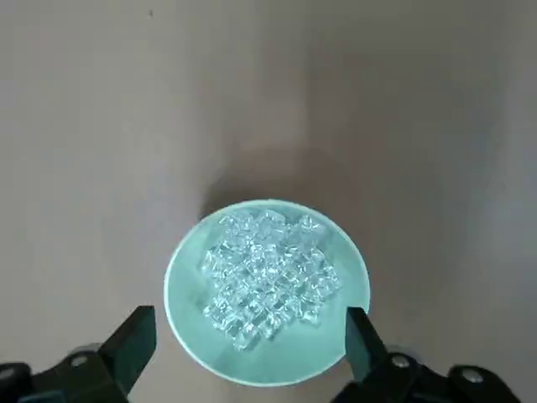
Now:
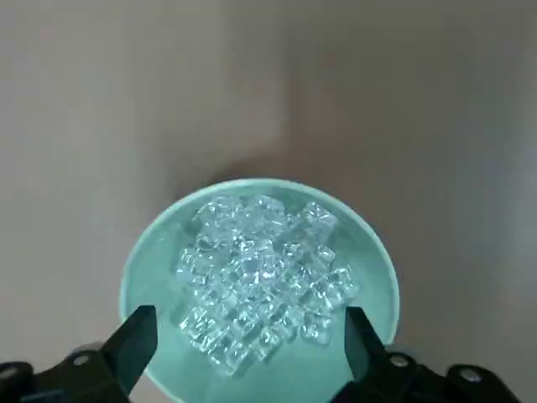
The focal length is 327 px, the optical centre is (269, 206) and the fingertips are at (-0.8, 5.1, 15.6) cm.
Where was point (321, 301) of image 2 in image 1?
[314, 292]
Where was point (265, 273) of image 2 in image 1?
[270, 269]
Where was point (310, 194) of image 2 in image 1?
[303, 210]
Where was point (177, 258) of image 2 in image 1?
[202, 257]
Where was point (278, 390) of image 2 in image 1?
[281, 360]
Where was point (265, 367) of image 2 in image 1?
[271, 343]
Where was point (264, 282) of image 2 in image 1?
[269, 276]
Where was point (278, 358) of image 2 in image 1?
[280, 336]
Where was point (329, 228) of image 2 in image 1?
[319, 235]
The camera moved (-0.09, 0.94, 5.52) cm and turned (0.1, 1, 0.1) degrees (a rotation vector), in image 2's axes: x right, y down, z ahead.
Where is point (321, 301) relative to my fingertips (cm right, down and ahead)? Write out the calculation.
In image 1: (314, 292)
Lens distortion: small
With the camera's turn undone = (314, 292) rotated by (-0.1, -1, -0.1) degrees = (308, 292)
Disparity in x = 308 - 321 = -13 px
Pixels from centre = 308 - 269 = 39 px
Depth = (focal length * move right - pixels from centre * move ahead) / disparity = (327 * (-0.09) - 39 * 5.52) / (-13) = (-29.43 - 215.28) / (-13) = -244.71 / (-13) = 18.8 cm
Right of the camera = (x - centre x) * depth / focal length = (321 - 269) * 18.8 / 327 = 3.0 cm
Down from the camera = (y - centre y) * depth / focal length = (301 - 206) * 18.8 / 327 = 5.5 cm
From the fingertips = (right, down, depth) - fingertips = (3.0, 5.5, 18.8) - (-0.8, 5.1, 15.6) = (3.8, 0.4, 3.2) cm
Would the fingertips close on that exact spot? no
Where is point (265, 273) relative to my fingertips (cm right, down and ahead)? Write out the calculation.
In image 1: (270, 269)
Lens distortion: small
With the camera's turn undone = (270, 269) rotated by (-0.1, -1, -0.1) degrees = (264, 270)
Disparity in y = 270 - 273 = -3 px, too small to triangulate
Depth by eye ~ 19.2 cm
Right of the camera = (x - centre x) * depth / focal length = (265 - 269) * 19.2 / 327 = -0.2 cm
Down from the camera = (y - centre y) * depth / focal length = (273 - 206) * 19.2 / 327 = 3.9 cm
From the fingertips = (right, down, depth) - fingertips = (-0.2, 3.9, 19.2) - (-0.8, 5.1, 15.6) = (0.6, -1.2, 3.6) cm
Would the fingertips close on that exact spot? no
